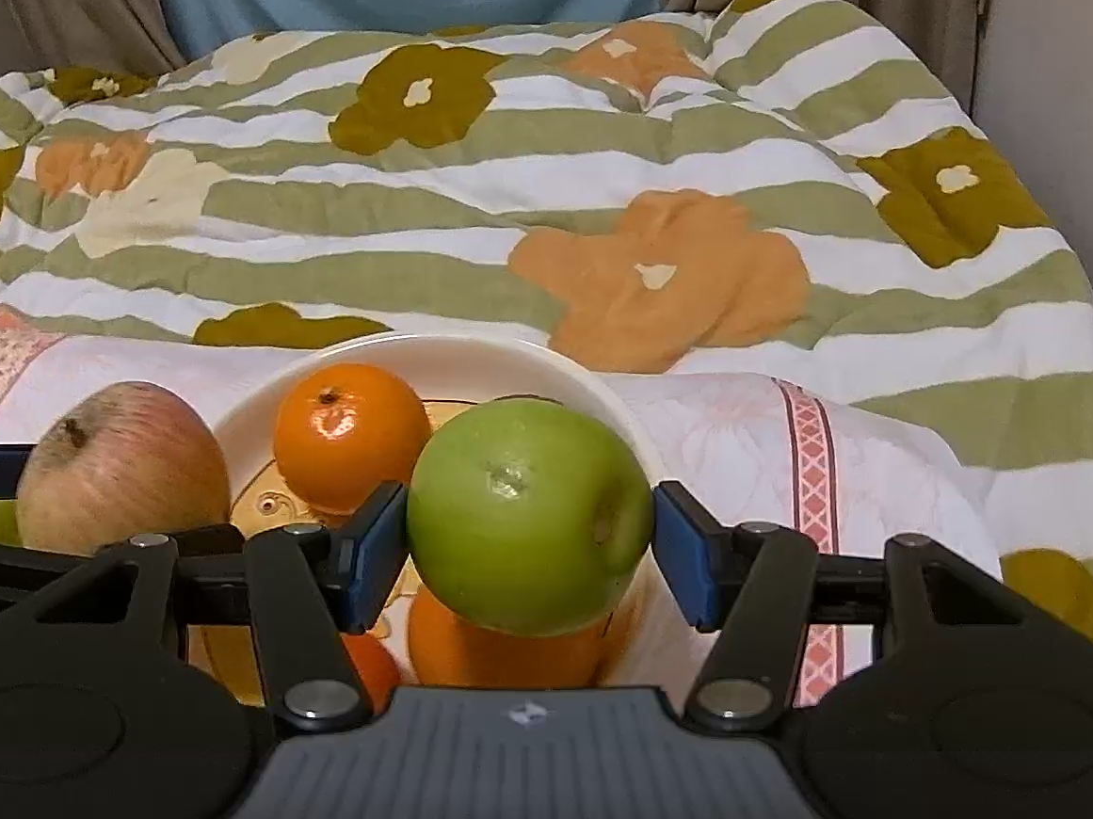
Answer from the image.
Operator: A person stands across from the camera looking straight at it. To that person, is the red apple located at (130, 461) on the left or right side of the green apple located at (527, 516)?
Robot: right
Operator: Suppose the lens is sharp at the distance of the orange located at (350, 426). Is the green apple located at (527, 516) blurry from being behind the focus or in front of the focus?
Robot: in front of the focus
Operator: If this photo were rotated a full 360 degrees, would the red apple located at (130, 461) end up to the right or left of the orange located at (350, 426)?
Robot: left
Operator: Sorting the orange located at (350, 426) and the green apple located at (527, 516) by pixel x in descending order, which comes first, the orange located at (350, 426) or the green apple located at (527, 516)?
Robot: the green apple
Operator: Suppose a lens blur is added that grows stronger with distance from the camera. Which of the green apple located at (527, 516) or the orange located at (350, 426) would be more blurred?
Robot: the orange
